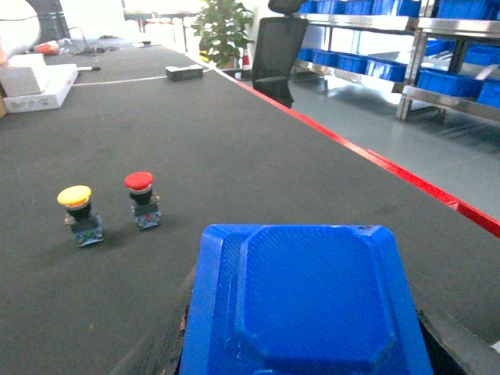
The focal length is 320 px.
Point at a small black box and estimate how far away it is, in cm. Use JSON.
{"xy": [183, 73], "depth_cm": 127.8}
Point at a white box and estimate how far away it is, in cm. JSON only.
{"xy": [36, 87], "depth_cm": 95.4}
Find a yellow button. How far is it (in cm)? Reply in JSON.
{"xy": [77, 212], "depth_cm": 41.0}
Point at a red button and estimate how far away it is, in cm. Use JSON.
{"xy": [142, 199], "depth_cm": 44.2}
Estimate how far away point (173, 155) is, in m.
0.70
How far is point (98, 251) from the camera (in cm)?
42.7
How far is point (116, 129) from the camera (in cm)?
84.0
